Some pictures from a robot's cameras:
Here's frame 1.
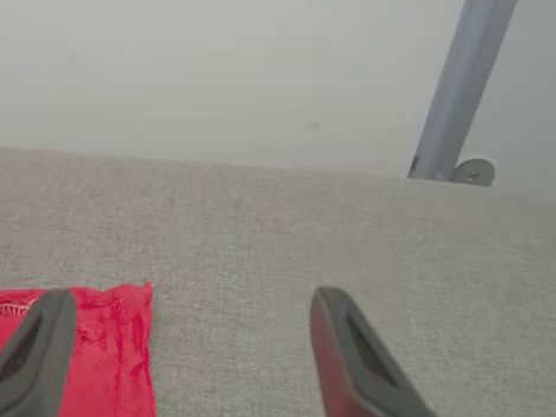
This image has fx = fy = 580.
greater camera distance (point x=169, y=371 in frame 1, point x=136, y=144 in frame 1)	Point x=136, y=144 in frame 1.
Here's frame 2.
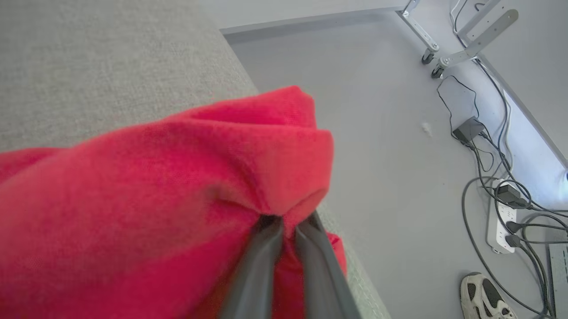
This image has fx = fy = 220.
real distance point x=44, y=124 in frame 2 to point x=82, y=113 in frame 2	2.5 centimeters.
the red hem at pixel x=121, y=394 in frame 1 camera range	23.7 centimeters.
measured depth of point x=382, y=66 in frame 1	54.9 centimeters.
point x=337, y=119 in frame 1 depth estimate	57.8 centimeters.
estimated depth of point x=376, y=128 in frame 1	58.9 centimeters.
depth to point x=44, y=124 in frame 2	14.7 centimeters.
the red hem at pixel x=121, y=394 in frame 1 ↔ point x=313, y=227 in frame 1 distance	15.7 centimeters.
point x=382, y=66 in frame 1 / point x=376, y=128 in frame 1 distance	6.5 centimeters.
